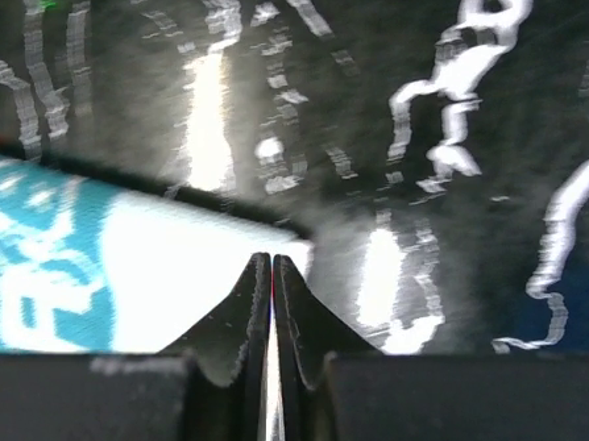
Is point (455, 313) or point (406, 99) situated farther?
point (455, 313)

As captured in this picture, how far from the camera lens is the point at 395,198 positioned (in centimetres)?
16.5

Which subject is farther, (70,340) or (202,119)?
(70,340)

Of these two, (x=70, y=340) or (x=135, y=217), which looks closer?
(x=135, y=217)

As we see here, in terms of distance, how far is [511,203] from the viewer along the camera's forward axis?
15.8 cm

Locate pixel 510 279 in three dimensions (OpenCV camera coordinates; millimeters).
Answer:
(69, 19, 167)

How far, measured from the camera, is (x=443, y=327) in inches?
7.07

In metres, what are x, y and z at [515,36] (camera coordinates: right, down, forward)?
(0.060, -0.050, 0.139)

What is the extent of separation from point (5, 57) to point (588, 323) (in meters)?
0.215

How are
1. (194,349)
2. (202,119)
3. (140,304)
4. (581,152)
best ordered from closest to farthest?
(194,349), (581,152), (202,119), (140,304)

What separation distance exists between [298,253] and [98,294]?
0.262 feet

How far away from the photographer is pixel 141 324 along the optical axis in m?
0.198

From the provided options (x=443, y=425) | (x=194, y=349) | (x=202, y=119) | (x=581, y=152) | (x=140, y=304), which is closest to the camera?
(x=443, y=425)

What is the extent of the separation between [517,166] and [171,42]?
0.112m

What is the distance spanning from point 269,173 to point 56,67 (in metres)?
0.083

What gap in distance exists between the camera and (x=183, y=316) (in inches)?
7.63

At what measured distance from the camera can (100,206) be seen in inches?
7.03

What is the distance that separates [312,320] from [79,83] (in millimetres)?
127

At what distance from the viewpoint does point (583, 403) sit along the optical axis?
1.31 inches

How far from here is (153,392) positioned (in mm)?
33

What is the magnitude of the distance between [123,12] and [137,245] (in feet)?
0.258

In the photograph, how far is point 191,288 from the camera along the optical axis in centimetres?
18.8

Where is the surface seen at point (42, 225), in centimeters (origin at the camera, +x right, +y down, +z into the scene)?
(-9.2, 0.2, 18.5)
